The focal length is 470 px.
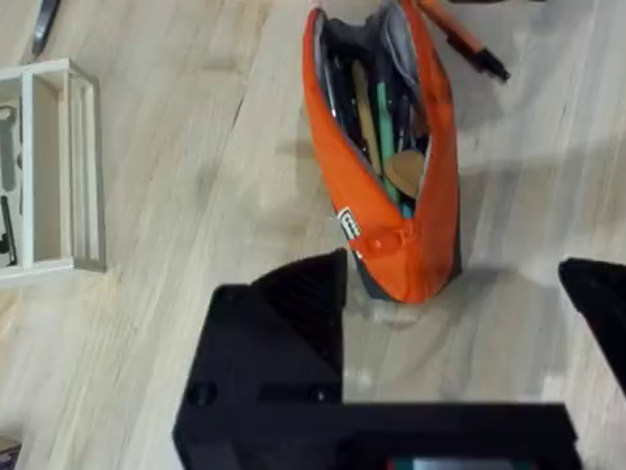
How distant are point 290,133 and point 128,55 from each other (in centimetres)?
18.0

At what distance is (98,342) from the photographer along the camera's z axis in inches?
16.50

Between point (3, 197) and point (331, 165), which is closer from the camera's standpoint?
point (331, 165)

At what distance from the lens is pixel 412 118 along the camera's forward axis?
0.375 m

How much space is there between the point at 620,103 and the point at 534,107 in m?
0.069

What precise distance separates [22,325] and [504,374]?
41.0cm

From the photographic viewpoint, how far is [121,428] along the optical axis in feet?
1.316

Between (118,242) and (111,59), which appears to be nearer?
(118,242)

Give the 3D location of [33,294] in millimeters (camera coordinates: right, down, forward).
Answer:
(-247, 53, 439)

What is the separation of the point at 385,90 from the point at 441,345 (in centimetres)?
20.7

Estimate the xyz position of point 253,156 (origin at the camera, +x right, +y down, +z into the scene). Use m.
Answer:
(-0.052, -0.070, 0.425)

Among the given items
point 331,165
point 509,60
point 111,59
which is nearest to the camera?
point 331,165

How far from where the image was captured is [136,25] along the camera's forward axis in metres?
0.472

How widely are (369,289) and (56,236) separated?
10.61 inches

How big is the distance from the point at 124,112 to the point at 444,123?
302 millimetres

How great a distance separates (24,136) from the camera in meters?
0.420

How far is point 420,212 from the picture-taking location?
297mm

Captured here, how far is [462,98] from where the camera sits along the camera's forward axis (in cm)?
40.1

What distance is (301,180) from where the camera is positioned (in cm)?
41.3

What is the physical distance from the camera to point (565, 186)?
1.223 ft

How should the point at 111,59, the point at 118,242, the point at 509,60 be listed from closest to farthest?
the point at 509,60, the point at 118,242, the point at 111,59

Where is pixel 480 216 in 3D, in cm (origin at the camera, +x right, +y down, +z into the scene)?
(13.7, -1.5, 38.0)

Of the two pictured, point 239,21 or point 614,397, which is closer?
point 614,397
